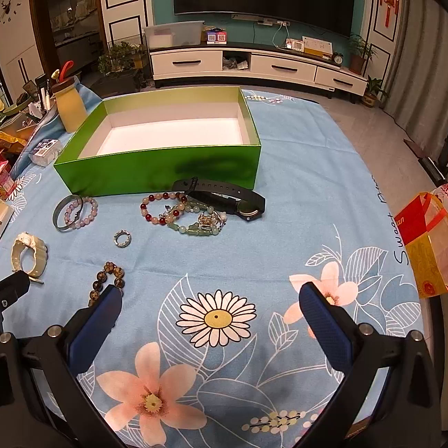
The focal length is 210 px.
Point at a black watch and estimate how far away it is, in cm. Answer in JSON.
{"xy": [248, 206], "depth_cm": 25.4}
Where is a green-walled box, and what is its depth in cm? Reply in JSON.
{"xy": [143, 142], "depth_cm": 35.0}
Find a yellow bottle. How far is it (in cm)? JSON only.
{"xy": [72, 111], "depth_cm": 37.2}
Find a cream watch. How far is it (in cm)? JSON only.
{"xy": [38, 255], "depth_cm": 20.3}
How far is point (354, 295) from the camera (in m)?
0.19
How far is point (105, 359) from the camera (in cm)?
16.2
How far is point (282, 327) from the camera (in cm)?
18.3
